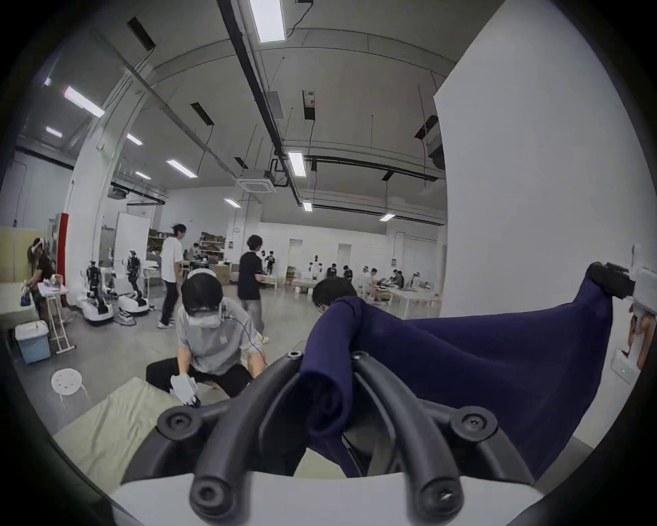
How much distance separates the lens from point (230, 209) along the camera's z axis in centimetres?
825.1

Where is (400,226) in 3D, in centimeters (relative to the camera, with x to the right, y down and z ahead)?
(340.4, -176.9, 874.7)

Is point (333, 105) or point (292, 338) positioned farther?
point (333, 105)

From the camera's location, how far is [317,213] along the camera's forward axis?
28.245ft

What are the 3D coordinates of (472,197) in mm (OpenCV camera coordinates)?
(927, -430, 986)

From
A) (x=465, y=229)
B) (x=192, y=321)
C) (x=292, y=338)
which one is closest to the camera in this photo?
(x=192, y=321)

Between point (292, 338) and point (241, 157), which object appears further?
point (241, 157)

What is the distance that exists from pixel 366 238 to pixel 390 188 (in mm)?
2734

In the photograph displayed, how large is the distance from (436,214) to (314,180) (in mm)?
6068

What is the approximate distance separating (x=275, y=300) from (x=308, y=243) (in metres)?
3.39

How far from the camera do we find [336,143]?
5.64 m

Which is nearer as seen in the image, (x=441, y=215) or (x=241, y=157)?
(x=241, y=157)

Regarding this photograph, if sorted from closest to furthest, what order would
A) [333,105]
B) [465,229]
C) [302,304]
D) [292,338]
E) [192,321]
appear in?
[192,321] < [465,229] < [292,338] < [333,105] < [302,304]

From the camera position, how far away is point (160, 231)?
7.71 m

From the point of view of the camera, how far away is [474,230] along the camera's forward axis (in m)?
0.98

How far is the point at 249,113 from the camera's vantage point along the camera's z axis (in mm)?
4155

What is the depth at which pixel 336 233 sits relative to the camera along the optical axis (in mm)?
8659

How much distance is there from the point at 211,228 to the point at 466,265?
976.4 centimetres

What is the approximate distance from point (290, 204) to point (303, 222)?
1071mm

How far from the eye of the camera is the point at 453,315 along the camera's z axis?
1120 mm

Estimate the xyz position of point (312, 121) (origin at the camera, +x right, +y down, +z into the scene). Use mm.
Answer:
(-468, -4101, 4653)

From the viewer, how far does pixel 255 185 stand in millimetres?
5059

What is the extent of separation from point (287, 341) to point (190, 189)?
9.64 metres
